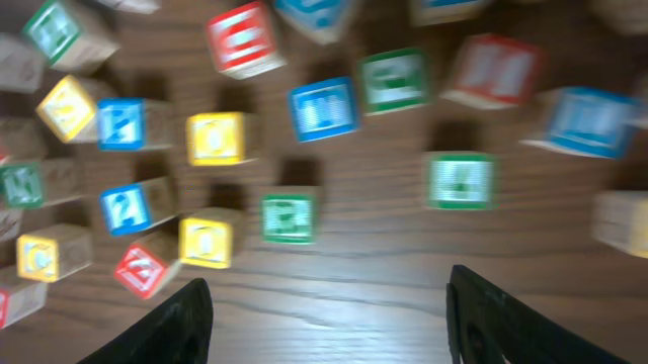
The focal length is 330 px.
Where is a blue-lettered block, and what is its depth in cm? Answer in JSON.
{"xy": [322, 100], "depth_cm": 18.0}
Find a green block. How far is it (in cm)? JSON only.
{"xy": [392, 70], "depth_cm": 17.2}
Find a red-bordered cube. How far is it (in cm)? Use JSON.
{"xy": [498, 64], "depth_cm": 16.4}
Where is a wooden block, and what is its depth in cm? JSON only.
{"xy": [55, 248], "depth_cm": 22.0}
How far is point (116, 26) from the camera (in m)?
0.223
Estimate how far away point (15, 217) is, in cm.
25.3
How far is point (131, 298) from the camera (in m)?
0.254
